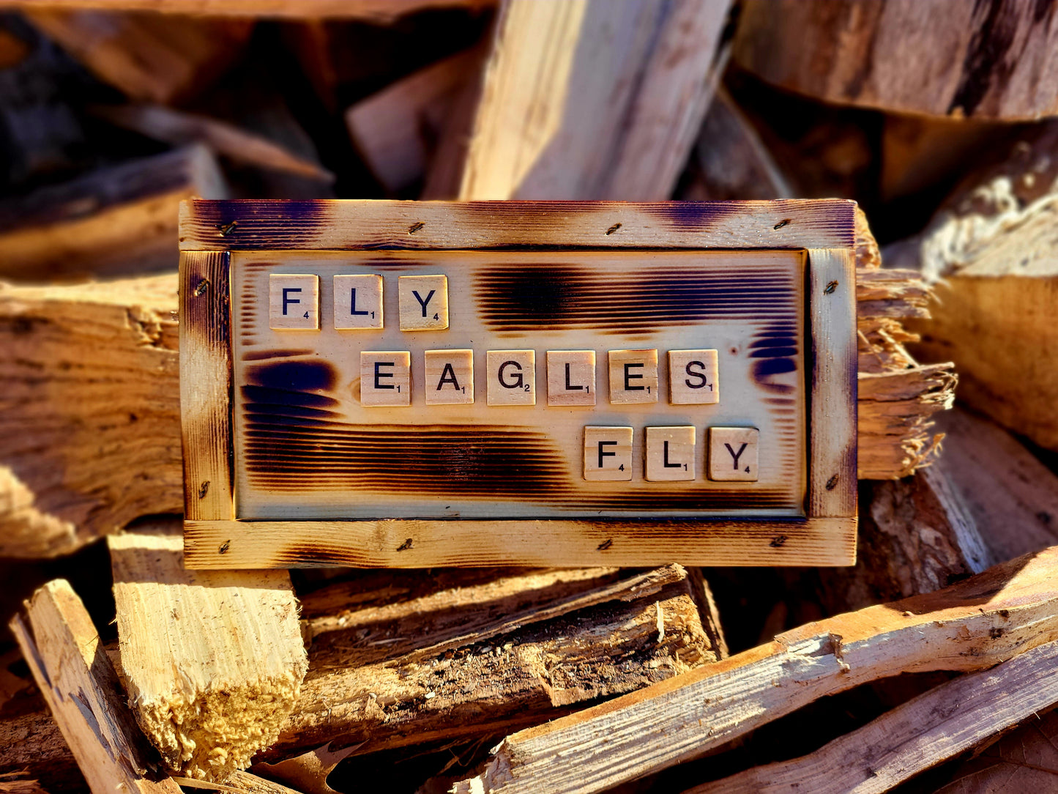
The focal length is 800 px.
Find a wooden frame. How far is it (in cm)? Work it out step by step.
Pixel: (518, 231)
Edge pixels: (185, 384), (851, 384)
Size in the image = 851 - 185 = 666 px
Actual size ≈ 25.1 cm
Distance = focal length × actual size / size in the image = 800 × 25.1 / 666 = 30.2 cm
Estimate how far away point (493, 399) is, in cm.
29.6
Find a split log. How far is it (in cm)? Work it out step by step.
Pixel: (487, 651)
Edge pixels: (302, 686), (712, 613)
Size in the image = √((712 - 302)² + (686 - 613)²) = 416 px
Actual size ≈ 15.5 cm
Distance = focal length × actual size / size in the image = 800 × 15.5 / 416 = 29.8 cm
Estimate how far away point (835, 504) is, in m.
0.301
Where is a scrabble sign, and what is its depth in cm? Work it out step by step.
Pixel: (520, 385)
Edge pixels: (181, 385), (853, 385)
Size in the image = 853 - 181 = 672 px
Actual size ≈ 25.2 cm
Distance = focal length × actual size / size in the image = 800 × 25.2 / 672 = 30.0 cm
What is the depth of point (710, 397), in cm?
29.6
